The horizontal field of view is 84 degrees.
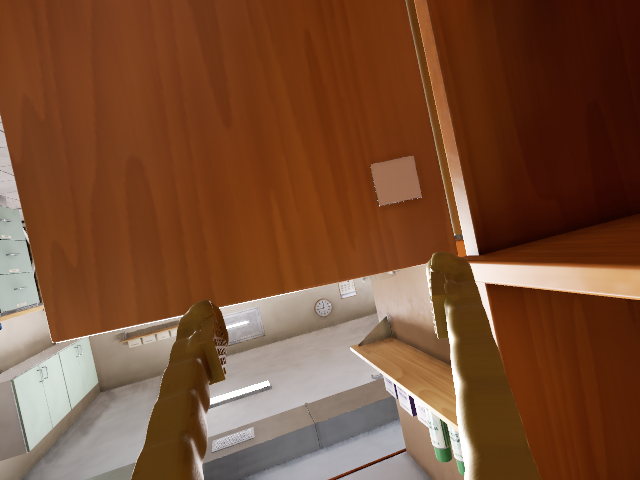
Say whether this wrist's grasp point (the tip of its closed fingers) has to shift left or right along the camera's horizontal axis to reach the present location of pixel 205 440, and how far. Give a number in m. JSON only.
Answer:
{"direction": "left", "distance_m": 0.035}

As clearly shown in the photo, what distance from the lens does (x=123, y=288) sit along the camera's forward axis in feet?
0.929

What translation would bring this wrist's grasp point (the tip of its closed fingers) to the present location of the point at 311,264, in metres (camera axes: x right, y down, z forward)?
(-0.009, -0.009, 0.112)

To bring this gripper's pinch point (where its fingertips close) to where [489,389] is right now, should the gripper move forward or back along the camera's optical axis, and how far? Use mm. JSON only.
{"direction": "back", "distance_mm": 91}

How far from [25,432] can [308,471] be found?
2.239 metres

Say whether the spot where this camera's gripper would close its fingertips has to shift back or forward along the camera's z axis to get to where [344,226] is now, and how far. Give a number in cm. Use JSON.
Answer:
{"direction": "forward", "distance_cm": 11.2}

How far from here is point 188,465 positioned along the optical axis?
0.080 meters

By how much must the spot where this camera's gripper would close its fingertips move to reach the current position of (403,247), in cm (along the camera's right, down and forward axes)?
(6.4, -2.3, 11.2)

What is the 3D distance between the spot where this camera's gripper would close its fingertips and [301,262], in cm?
11.4

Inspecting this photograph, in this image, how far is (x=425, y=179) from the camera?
0.927 feet

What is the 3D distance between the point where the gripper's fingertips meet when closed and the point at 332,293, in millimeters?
5780

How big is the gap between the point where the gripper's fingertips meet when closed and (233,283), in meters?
0.133

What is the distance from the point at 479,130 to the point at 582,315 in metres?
0.188

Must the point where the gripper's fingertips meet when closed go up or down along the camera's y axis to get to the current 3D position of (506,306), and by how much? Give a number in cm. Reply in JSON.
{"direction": "down", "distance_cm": 2.6}

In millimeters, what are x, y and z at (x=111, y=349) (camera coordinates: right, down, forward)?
(-2938, 1543, 5026)

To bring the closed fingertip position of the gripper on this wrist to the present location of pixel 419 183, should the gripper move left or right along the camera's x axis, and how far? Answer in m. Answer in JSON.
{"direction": "right", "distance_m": 0.077}

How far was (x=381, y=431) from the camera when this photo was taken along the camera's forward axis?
8.626 ft

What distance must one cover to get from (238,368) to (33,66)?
16.067ft

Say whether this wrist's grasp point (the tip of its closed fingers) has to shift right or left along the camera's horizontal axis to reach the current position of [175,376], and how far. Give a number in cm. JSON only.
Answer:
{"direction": "left", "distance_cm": 4.9}

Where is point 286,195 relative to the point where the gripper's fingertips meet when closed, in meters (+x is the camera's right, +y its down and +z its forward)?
(-0.029, -0.064, 0.111)
